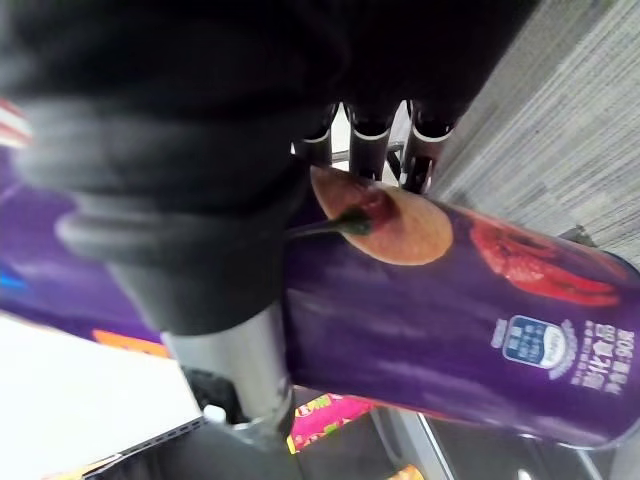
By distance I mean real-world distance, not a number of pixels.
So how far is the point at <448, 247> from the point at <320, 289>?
About 4.2 cm.
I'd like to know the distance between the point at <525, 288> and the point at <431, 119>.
My estimate is 5.9 cm.
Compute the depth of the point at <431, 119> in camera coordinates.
Around 9.6 cm.
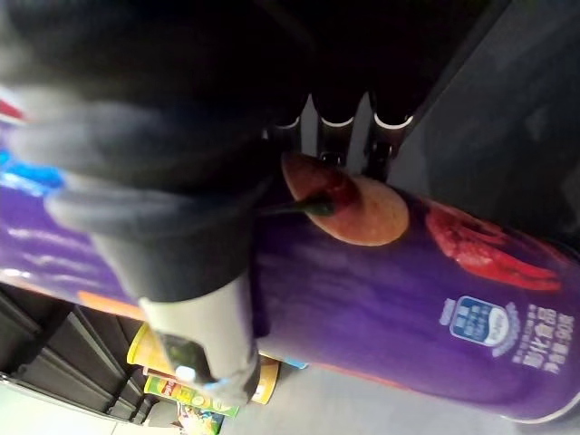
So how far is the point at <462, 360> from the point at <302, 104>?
About 9.6 cm.
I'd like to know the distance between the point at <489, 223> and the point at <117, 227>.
My estimate is 11.0 cm.
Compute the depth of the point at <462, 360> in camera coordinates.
Around 8.0 cm.
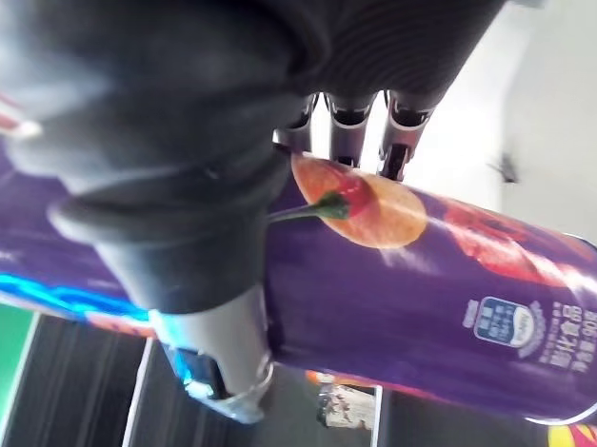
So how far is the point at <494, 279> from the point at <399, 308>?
About 3.1 cm.
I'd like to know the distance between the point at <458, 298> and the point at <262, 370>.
My estimate is 6.0 cm.
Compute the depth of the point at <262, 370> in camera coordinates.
Around 7.9 cm.
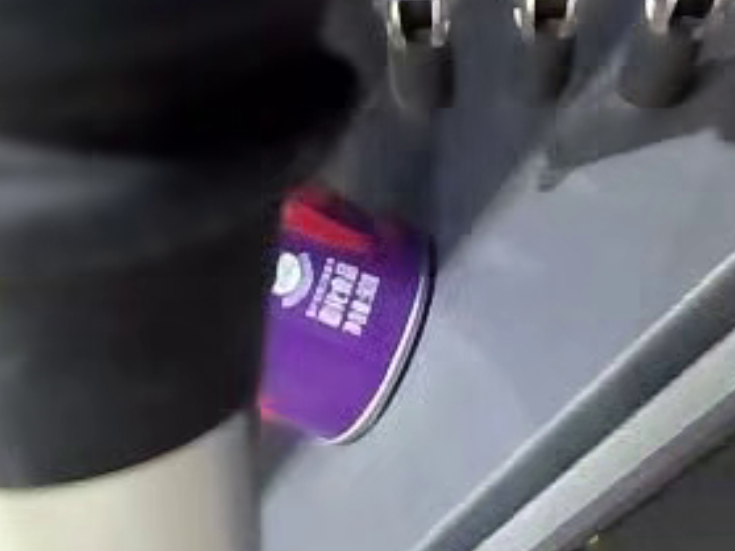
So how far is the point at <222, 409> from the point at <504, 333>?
About 13.2 cm.
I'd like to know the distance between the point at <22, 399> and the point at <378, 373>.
My estimate is 16.0 cm.
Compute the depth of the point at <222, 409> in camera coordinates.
Around 7.3 cm.
